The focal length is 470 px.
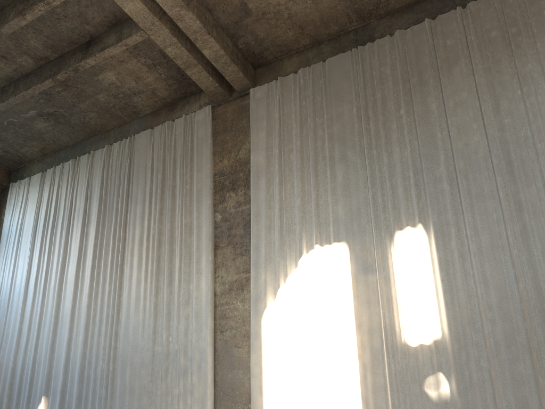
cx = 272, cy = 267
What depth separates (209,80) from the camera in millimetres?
10793

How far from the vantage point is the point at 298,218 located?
9.26 metres

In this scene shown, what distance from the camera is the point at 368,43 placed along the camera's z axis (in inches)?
381

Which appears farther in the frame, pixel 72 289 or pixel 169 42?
pixel 72 289

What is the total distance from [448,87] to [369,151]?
1769 millimetres

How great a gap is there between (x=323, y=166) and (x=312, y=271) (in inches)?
85.7

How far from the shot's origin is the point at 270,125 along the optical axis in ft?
34.0

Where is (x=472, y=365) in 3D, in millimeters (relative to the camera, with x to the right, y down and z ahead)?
(3026, 1472, 7081)

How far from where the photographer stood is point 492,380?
6.95 m

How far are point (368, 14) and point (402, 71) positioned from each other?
1719 millimetres

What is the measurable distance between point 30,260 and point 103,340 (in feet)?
13.4

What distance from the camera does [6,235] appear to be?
14.1 meters

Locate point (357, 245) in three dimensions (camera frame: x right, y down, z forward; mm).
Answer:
(1551, -412, 8546)

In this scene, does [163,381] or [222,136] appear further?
[222,136]

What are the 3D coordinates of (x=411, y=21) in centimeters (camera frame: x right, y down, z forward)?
(284, -502, 954)

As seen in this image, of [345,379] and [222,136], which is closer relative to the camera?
[345,379]

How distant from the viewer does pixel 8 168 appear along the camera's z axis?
1511 centimetres

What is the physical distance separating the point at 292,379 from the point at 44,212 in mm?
9240

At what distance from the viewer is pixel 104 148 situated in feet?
42.7

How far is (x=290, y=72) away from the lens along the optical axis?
35.1 ft

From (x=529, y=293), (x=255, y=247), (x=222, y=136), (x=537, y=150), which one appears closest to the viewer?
(x=529, y=293)

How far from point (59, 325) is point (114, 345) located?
2114mm

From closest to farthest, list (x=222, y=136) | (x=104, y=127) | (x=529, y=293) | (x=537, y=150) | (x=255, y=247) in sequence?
1. (x=529, y=293)
2. (x=537, y=150)
3. (x=255, y=247)
4. (x=222, y=136)
5. (x=104, y=127)
